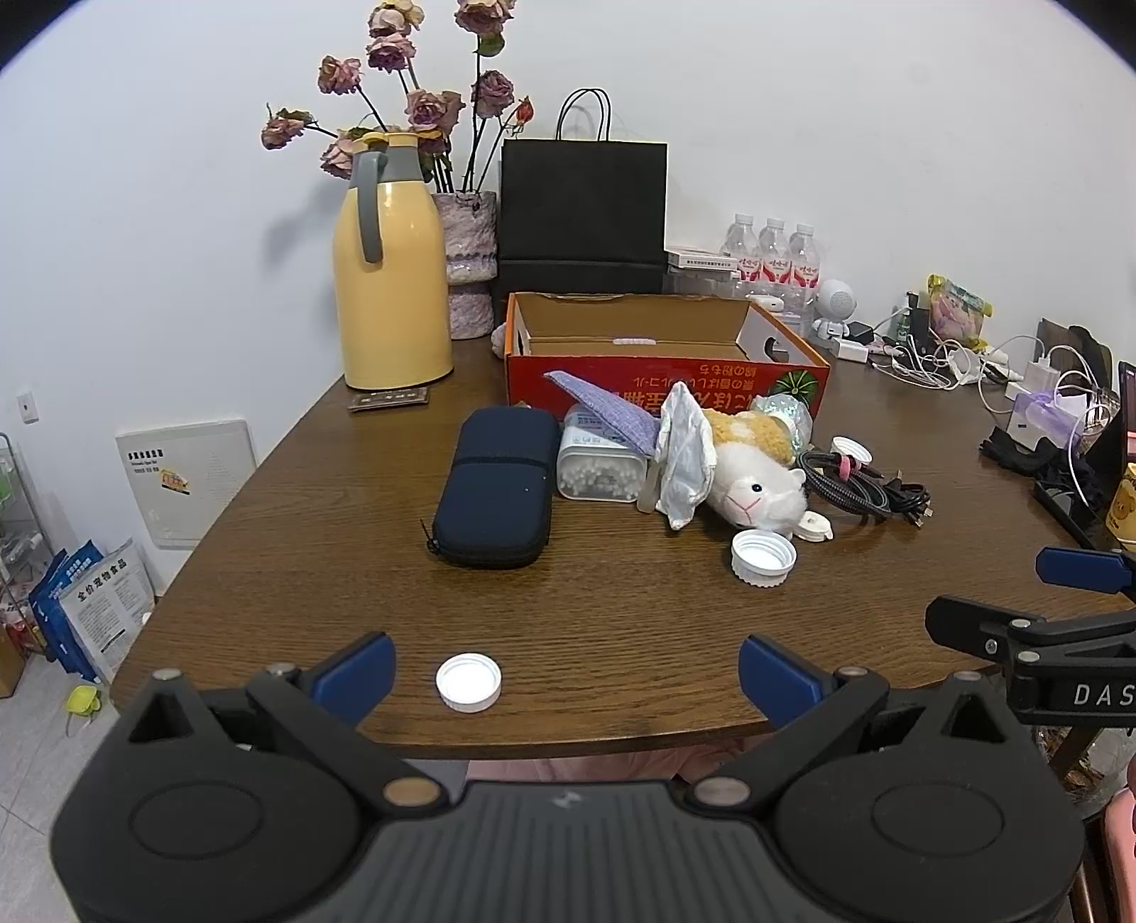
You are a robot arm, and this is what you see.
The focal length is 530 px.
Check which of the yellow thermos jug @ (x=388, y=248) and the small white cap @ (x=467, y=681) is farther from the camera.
The yellow thermos jug

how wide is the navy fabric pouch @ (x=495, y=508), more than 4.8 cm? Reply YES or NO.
YES

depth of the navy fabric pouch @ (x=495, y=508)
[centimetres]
Approximately 32.0 cm

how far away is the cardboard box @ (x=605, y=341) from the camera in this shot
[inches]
Approximately 26.5 in

